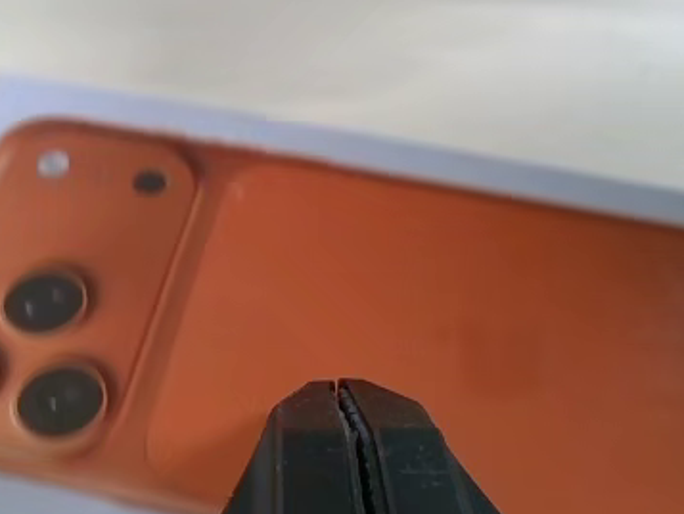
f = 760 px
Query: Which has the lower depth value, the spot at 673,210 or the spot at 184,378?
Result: spot at 184,378
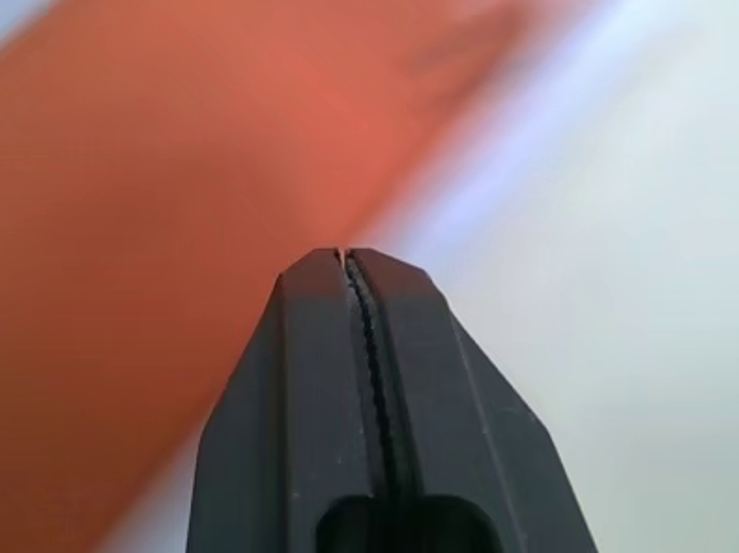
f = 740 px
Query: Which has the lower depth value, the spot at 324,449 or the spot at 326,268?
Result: spot at 324,449
